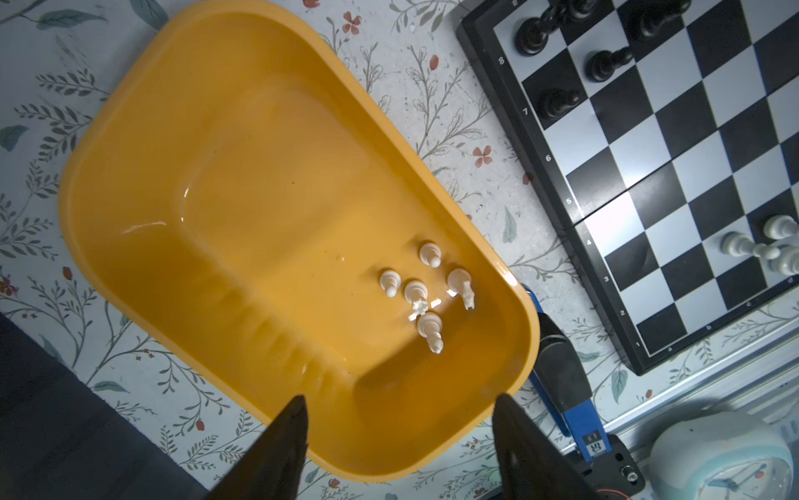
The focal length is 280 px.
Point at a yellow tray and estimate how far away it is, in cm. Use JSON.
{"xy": [248, 190], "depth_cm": 19.4}
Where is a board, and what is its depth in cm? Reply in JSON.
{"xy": [667, 165], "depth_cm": 18.7}
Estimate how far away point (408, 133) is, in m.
0.192
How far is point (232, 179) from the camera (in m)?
0.192
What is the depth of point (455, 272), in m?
0.209
